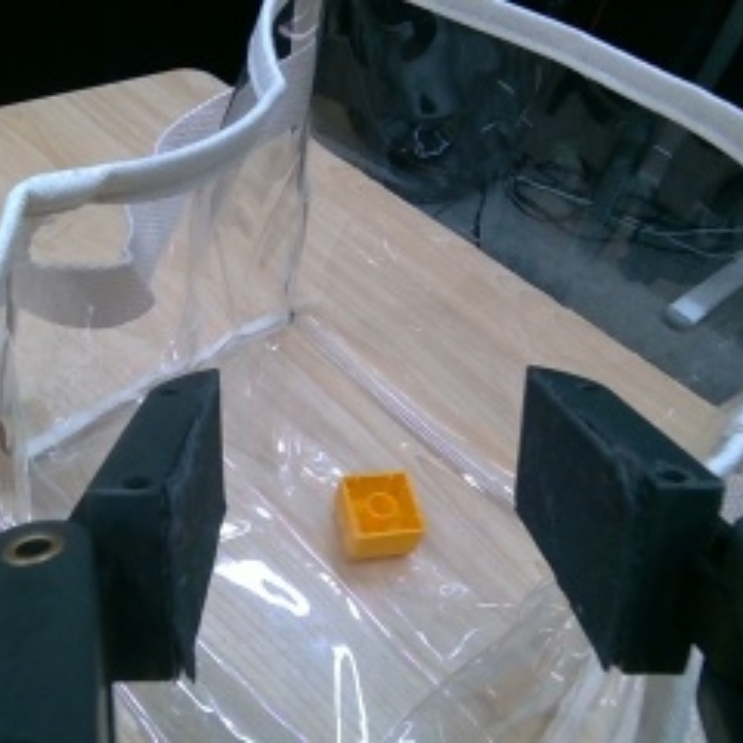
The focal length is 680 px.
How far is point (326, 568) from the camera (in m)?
0.291
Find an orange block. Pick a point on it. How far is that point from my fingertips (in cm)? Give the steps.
Where the fingertips would meet: pixel (370, 411), depth: about 11.2 cm
Orange block: pixel (379, 518), depth: about 29.0 cm
Ahead = object depth - fingertip depth = 29.0 - 11.2 = 17.8 cm
Right of the fingertips: about 1.8 cm
Down from the fingertips: about 5.6 cm
Straight-line distance = sqrt(ahead^2 + right^2 + down^2) = sqrt(17.8^2 + 1.8^2 + 5.6^2) = 18.7 cm
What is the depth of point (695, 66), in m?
1.761
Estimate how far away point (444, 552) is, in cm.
30.5
